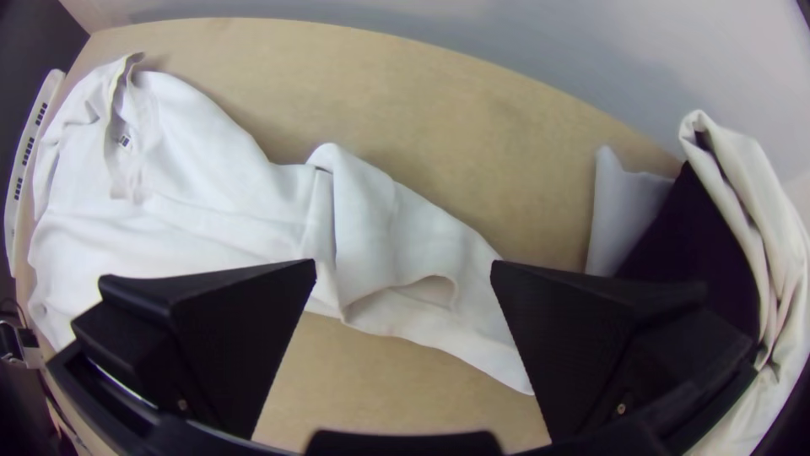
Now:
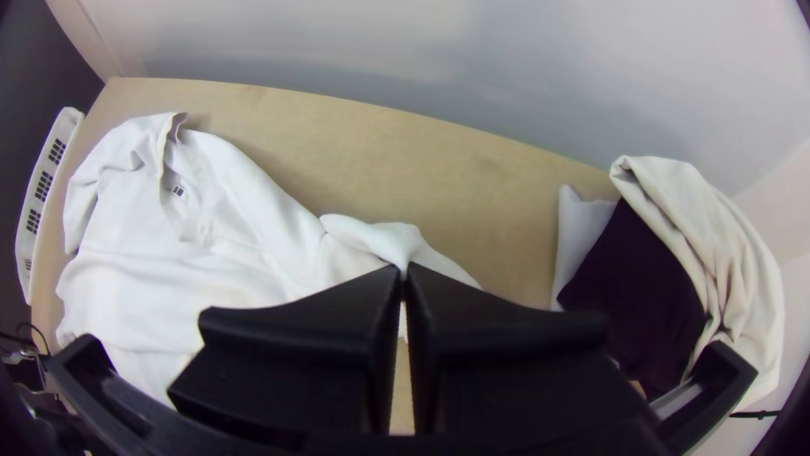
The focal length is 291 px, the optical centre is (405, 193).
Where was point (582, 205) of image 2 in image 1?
[625, 177]
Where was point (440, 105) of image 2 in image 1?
[445, 45]
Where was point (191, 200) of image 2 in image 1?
[133, 150]
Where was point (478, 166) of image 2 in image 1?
[492, 109]
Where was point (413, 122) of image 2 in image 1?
[406, 49]
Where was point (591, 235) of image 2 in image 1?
[638, 218]
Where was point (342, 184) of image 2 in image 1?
[303, 124]
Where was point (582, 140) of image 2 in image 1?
[611, 103]
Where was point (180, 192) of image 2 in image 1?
[125, 142]
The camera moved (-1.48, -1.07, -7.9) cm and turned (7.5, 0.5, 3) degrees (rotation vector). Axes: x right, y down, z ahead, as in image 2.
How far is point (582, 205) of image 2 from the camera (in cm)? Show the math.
In image 1: (625, 177)
Lens distortion: too large to triangulate
Depth: about 23.7 cm
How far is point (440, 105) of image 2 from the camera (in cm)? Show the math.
In image 1: (445, 45)
Lens distortion: too large to triangulate
Depth: about 45.4 cm
